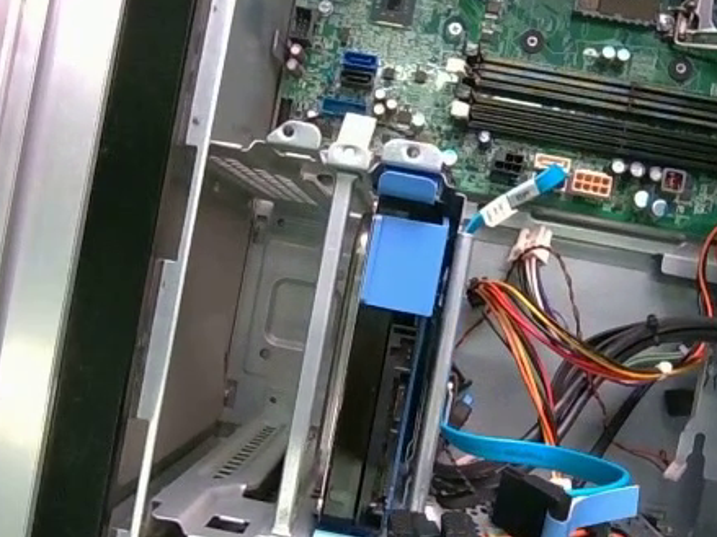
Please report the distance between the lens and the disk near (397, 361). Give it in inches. 7.5in
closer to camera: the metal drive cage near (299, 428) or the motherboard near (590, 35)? the metal drive cage
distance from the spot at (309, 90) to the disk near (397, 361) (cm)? 18.8cm
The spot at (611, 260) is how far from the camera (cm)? 32.7cm
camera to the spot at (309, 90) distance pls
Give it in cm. 33.1cm
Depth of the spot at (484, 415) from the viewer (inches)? 13.2in
